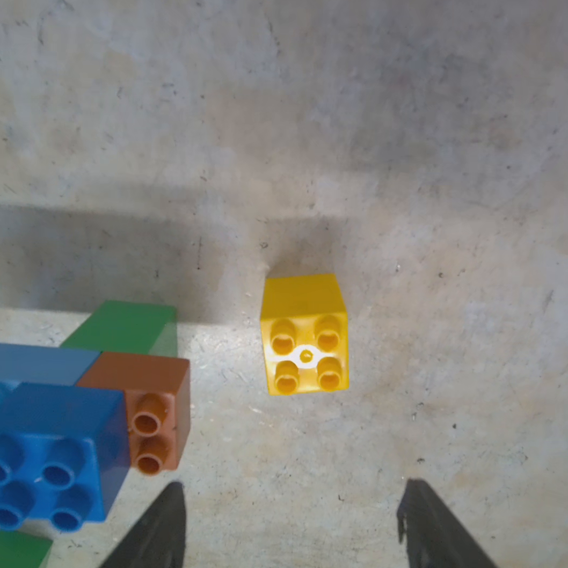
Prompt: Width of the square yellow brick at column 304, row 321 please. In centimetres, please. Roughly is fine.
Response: roughly 3 centimetres

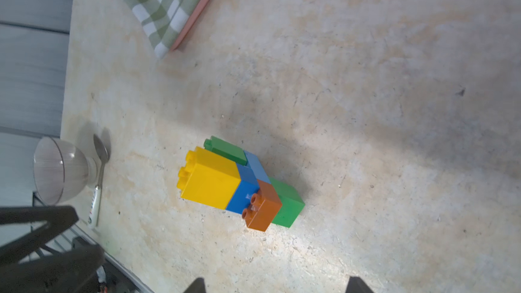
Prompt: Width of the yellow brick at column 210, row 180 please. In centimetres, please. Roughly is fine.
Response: roughly 5 centimetres

